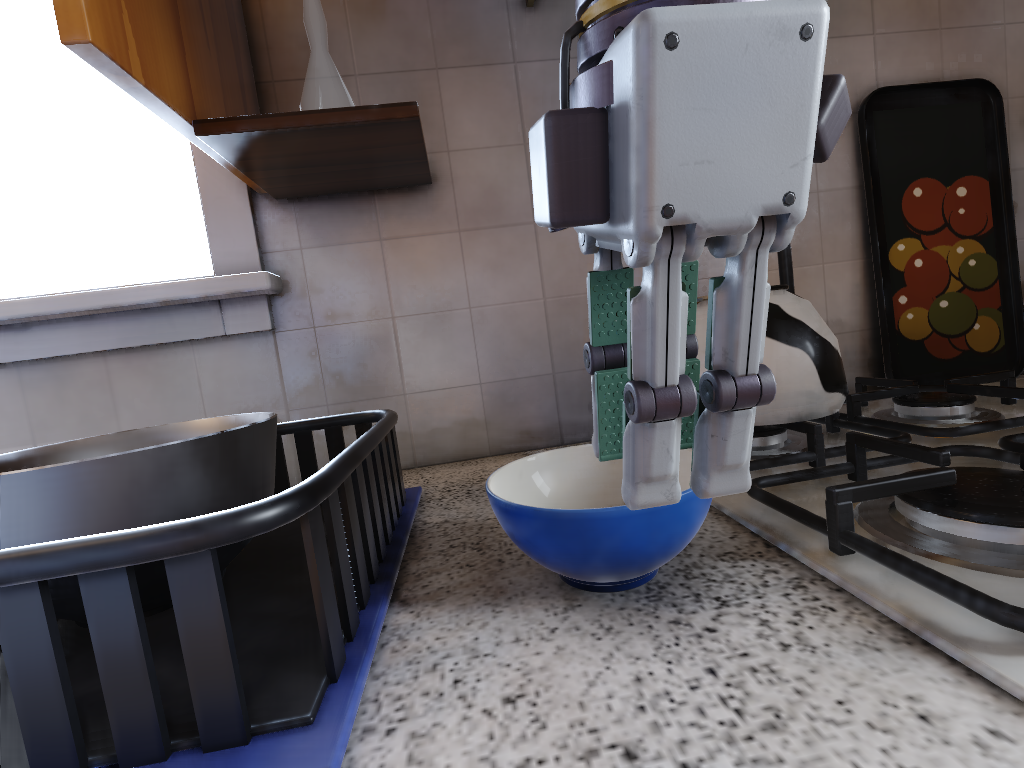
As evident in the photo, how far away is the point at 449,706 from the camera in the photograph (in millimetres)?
215

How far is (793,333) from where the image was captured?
0.46 metres

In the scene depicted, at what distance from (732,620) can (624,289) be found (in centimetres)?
18.4

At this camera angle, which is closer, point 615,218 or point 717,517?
point 615,218

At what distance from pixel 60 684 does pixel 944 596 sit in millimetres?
386

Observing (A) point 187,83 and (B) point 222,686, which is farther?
(A) point 187,83

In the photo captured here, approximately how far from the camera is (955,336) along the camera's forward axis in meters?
0.72

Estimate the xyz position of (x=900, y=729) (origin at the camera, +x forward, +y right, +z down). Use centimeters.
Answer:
(17.4, 14.3, 12.8)

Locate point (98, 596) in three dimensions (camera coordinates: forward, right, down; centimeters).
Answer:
(18.7, -16.4, 8.4)

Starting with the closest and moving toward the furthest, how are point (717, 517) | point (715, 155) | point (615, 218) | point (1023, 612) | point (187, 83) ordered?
point (715, 155) < point (615, 218) < point (1023, 612) < point (717, 517) < point (187, 83)

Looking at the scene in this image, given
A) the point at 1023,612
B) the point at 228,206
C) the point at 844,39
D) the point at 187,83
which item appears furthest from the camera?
the point at 844,39

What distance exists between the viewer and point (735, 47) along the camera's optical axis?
126 mm

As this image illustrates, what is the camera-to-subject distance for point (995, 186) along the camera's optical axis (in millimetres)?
725

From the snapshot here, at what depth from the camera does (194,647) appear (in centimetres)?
19.3

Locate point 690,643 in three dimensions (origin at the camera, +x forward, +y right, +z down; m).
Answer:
(0.235, 0.089, 0.129)

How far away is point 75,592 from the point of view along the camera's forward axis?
26.9 centimetres

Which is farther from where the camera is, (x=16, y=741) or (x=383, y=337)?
(x=383, y=337)

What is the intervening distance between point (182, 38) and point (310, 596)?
0.52 meters

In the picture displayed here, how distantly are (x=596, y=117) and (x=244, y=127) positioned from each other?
0.43 metres

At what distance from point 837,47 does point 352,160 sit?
72.1 cm

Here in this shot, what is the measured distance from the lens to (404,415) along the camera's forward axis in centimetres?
67.0

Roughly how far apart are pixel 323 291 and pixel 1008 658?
2.264 feet

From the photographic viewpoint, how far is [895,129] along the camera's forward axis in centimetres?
70.6
